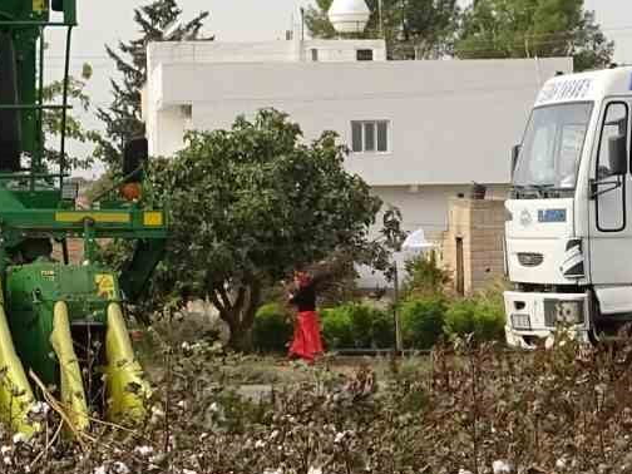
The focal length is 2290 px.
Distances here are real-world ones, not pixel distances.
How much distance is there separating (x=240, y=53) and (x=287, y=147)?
37.1 meters

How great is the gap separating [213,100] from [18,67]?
169ft

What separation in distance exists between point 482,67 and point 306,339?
1747 inches

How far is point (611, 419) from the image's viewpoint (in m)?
9.19

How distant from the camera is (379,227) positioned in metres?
63.6

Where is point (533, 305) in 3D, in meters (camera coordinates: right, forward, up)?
(1.95, 20.85, -0.61)

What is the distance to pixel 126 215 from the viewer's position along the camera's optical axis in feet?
40.1

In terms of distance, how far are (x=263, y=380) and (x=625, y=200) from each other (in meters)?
9.60

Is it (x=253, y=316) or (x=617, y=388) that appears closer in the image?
(x=617, y=388)

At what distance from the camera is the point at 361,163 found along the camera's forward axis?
67372 mm

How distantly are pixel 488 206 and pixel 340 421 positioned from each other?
41576mm

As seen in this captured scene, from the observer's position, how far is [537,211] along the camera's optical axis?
20.9 metres

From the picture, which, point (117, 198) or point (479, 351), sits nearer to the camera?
point (479, 351)

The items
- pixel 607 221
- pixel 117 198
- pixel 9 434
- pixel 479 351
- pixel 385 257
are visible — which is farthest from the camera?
pixel 385 257

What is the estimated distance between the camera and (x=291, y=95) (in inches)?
2642

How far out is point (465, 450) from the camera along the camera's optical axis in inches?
305

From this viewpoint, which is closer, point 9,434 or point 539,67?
point 9,434

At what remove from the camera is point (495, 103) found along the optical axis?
2692 inches

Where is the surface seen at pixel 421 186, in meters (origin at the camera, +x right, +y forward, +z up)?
(3.15, 68.73, 1.52)

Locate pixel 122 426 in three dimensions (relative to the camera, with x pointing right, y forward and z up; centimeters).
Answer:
(-77, 913, -76)

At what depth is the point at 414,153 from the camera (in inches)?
2683

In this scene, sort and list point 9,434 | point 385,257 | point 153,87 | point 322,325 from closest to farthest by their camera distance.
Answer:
point 9,434 < point 322,325 < point 385,257 < point 153,87

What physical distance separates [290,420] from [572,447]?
99cm
